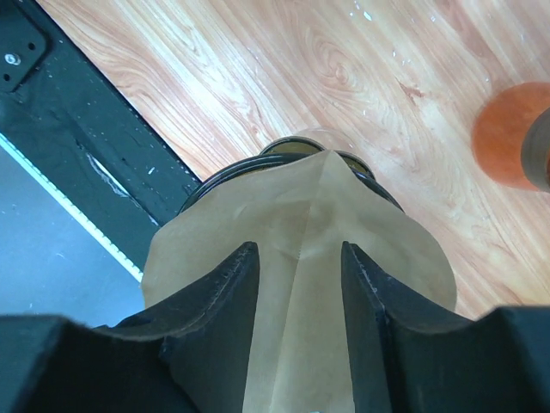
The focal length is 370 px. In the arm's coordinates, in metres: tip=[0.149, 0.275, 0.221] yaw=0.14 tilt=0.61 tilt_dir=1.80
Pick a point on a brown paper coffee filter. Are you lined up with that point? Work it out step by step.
Brown paper coffee filter: at (308, 198)
Spot straight below the gripper: (284, 248)
Offset right in the picture: about 0.010 m
Offset up in the picture: about 0.022 m
Picture right, in the arm's axes = (cos(yaw), sin(yaw)) = (cos(0.14), sin(0.14)) = (0.990, 0.140)
Picture up, in the arm's axes = (-sin(yaw), cos(yaw)) = (-0.140, 0.990)
Move = offset right * picture right + offset up * picture up = 0.010 * (0.990, 0.140) + 0.022 * (-0.140, 0.990) = (0.007, 0.023) m
Target = tip + move = (0.149, 0.275) + (0.007, 0.023) = (0.156, 0.298) m
Distance to move = sqrt(0.007^2 + 0.023^2) = 0.024 m
Lined up (within 0.02 m)? 0.024 >= 0.02, so no
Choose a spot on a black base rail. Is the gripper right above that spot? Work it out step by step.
Black base rail: at (68, 112)
Spot straight below the gripper: (284, 248)
Offset right in the picture: about -0.231 m
Offset up in the picture: about 0.052 m
Picture right, in the arm's axes = (cos(yaw), sin(yaw)) = (cos(0.14), sin(0.14)) = (0.990, 0.140)
Picture up, in the arm's axes = (-sin(yaw), cos(yaw)) = (-0.140, 0.990)
Move = offset right * picture right + offset up * picture up = -0.231 * (0.990, 0.140) + 0.052 * (-0.140, 0.990) = (-0.236, 0.019) m
Target = tip + move = (0.149, 0.275) + (-0.236, 0.019) = (-0.087, 0.294) m
Distance to move = sqrt((-0.236)^2 + 0.019^2) = 0.237 m
Lined up (within 0.02 m)? 0.237 >= 0.02, so no
